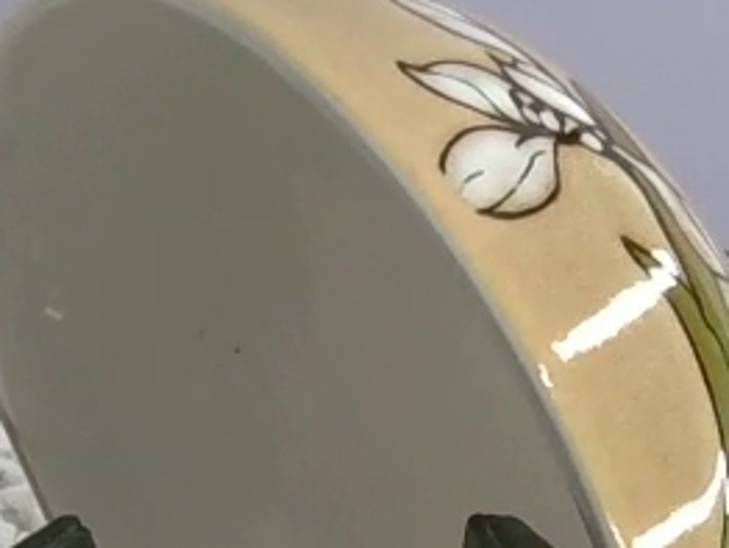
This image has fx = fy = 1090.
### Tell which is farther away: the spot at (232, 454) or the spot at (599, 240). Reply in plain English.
Looks like the spot at (232, 454).

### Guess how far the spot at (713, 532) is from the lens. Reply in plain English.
Looks like 13.8cm.

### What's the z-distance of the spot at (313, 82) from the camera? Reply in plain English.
Close to 14.8cm.

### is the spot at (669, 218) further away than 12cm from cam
Yep.

